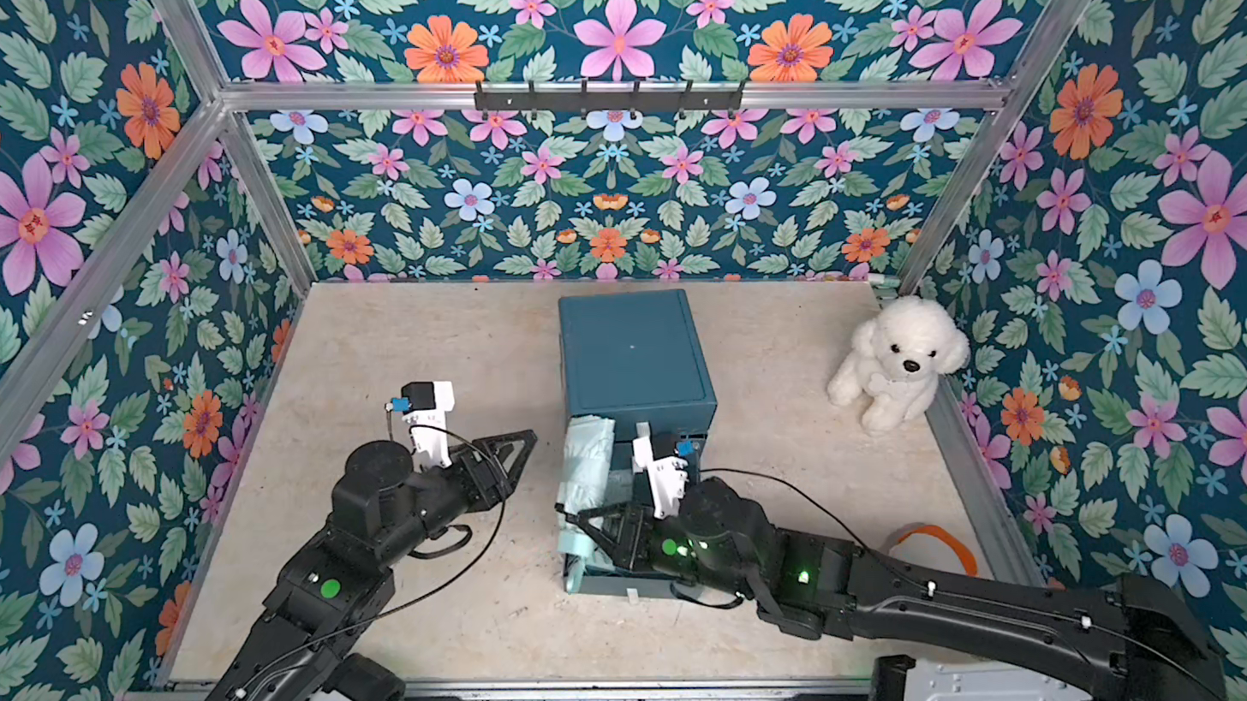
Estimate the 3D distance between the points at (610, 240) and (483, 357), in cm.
32.7
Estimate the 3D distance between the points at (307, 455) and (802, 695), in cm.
78.4
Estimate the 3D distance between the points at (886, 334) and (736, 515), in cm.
52.3
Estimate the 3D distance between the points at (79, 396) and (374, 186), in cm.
54.4
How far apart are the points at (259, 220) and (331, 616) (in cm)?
82.5
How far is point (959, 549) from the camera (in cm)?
85.7
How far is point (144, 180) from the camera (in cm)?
80.9
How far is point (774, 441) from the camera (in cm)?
101.1
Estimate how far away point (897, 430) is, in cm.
100.8
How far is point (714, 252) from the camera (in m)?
1.211
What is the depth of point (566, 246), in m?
1.203
